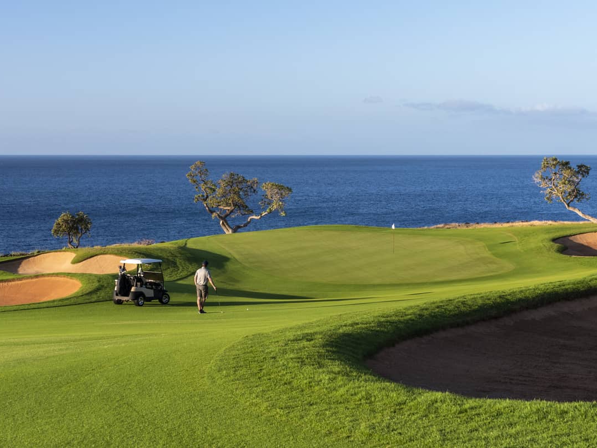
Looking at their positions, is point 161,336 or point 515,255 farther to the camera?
point 515,255

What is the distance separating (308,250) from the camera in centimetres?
3723

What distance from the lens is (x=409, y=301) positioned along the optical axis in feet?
66.4

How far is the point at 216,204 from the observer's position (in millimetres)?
64117

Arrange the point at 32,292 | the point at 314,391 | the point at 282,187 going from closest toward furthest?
the point at 314,391 → the point at 32,292 → the point at 282,187

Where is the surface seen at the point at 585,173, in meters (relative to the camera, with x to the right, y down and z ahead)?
(25.32, -4.44, 59.06)

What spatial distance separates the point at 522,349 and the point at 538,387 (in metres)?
3.27

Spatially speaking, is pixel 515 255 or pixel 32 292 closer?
pixel 32 292

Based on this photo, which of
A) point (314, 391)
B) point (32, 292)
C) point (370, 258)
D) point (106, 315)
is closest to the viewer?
point (314, 391)

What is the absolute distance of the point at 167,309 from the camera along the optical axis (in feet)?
73.3

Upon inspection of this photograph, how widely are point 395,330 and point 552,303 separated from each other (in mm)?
6235

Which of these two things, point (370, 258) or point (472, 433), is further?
point (370, 258)

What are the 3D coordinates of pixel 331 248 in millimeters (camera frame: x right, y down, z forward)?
(1866, 1414, 37884)

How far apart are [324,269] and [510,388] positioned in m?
21.7

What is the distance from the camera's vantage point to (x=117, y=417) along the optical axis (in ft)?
27.6

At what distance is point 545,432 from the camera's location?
7.76 m

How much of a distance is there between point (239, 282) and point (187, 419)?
856 inches

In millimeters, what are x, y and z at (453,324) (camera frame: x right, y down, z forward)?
(3568, 2303, 15286)

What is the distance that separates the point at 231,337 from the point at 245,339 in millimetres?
550

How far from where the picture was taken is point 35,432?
7885 millimetres

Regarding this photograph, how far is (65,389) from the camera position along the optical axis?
9526mm

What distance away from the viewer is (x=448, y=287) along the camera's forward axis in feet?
89.6

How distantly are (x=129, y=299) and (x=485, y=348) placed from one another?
1317cm
